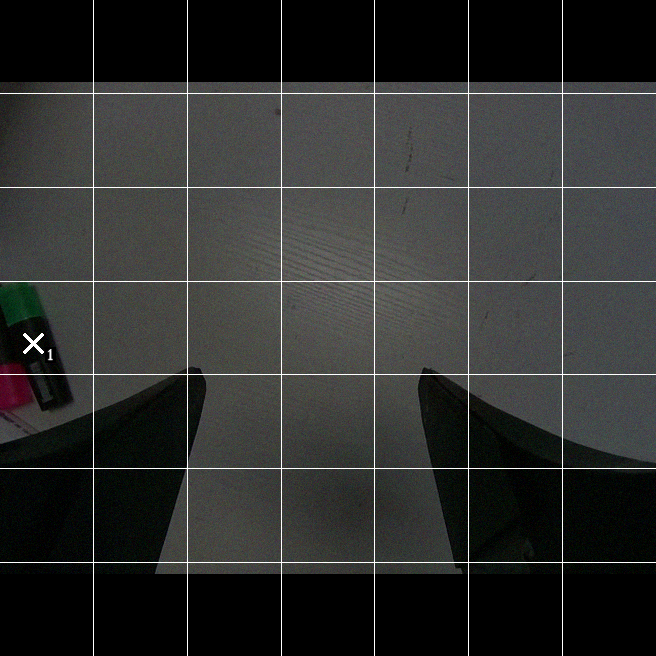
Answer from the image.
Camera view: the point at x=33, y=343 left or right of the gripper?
Left, as far as I can tell.

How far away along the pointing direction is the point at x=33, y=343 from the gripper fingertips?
Close to 10.9 cm.

